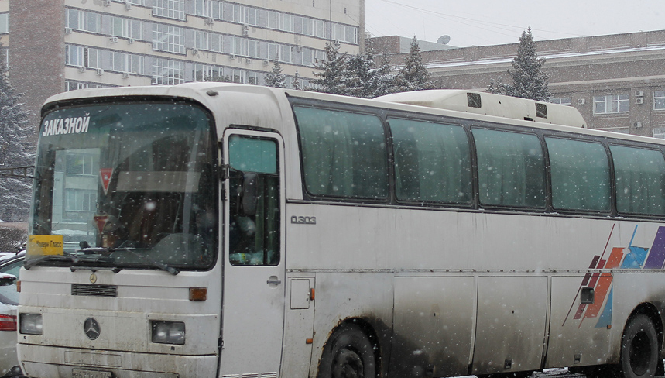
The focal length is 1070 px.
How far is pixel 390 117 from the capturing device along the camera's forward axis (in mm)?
11589

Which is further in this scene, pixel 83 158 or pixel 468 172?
pixel 468 172

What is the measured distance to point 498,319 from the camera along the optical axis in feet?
41.3

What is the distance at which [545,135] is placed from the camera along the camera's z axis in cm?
1364

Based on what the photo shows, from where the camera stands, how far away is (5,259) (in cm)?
2142

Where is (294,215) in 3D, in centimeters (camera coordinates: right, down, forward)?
(-36, 26, 1026)

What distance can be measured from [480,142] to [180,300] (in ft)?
15.6

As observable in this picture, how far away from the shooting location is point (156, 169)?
9.72m

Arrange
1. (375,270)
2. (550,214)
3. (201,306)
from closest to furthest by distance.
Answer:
(201,306), (375,270), (550,214)

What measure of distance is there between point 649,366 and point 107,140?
8529mm

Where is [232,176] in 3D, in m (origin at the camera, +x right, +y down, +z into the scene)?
(-0.90, -0.12, 9.65)

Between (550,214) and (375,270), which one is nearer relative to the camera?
(375,270)

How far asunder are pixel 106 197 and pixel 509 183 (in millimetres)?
5199

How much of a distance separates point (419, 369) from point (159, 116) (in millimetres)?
4028

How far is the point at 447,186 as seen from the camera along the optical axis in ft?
39.4

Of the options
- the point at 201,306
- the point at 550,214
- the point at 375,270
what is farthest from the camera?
the point at 550,214

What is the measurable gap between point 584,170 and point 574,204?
0.54 metres

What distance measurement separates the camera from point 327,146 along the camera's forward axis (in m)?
10.7

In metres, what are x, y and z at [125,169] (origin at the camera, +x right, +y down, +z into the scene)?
(-1.90, -0.18, 9.82)

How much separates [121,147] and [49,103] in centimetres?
116

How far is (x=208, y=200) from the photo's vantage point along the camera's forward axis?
9.53m

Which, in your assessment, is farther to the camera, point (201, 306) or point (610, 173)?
point (610, 173)

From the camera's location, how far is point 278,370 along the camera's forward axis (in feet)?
32.6
